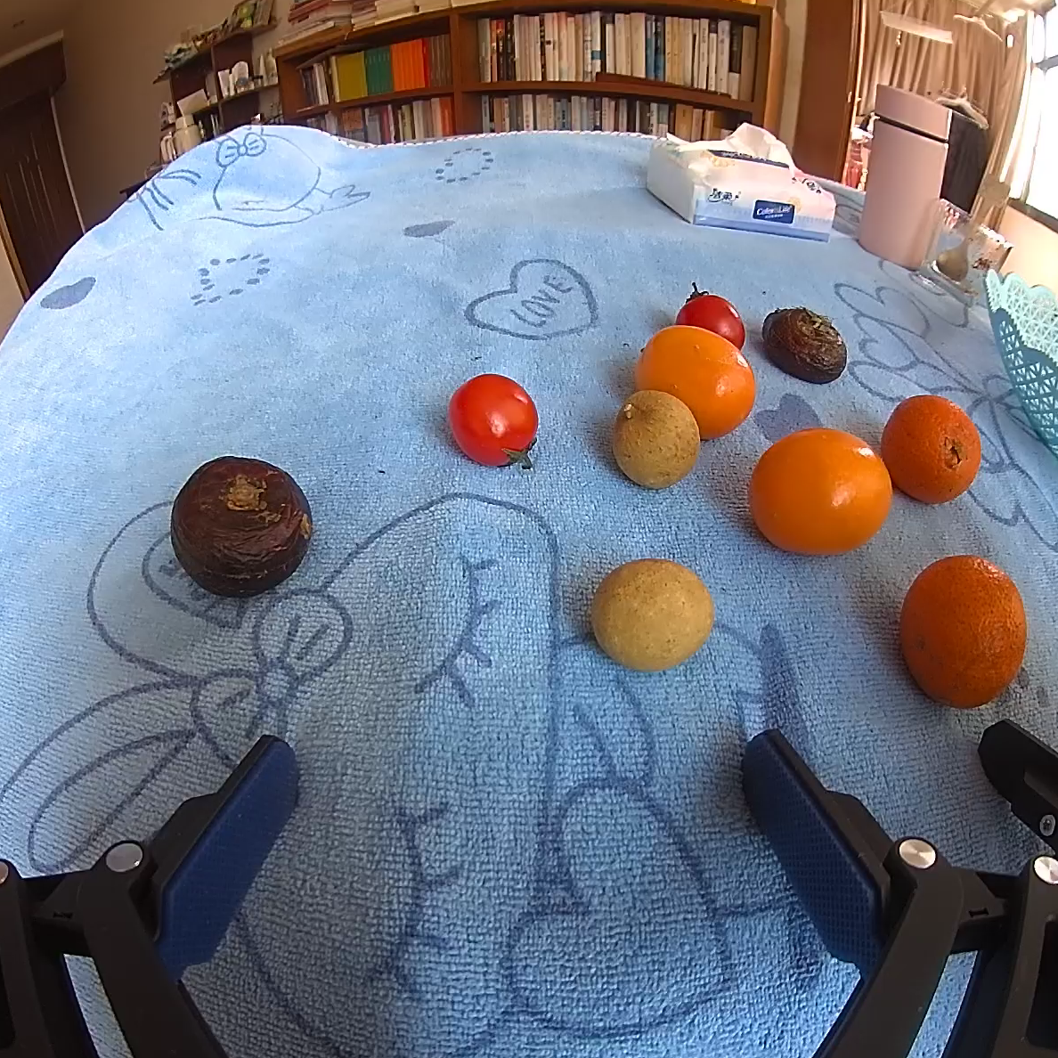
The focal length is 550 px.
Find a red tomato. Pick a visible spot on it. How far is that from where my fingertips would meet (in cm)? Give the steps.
Where the fingertips would meet: at (518, 726), depth: about 13.1 cm
Red tomato: at (492, 415), depth: about 14.9 cm
Ahead = object depth - fingertip depth = 14.9 - 13.1 = 1.8 cm
Right of the fingertips: about -0.7 cm
Down from the fingertips: about -8.2 cm
Total distance = sqrt(ahead^2 + right^2 + down^2) = sqrt(1.8^2 + (-0.7)^2 + (-8.2)^2) = 8.4 cm
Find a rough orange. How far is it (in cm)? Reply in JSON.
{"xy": [962, 612], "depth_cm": 9.9}
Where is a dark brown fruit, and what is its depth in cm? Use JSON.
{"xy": [240, 528], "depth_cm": 12.4}
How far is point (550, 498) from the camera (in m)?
0.155
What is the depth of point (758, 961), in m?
0.081
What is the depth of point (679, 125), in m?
0.915
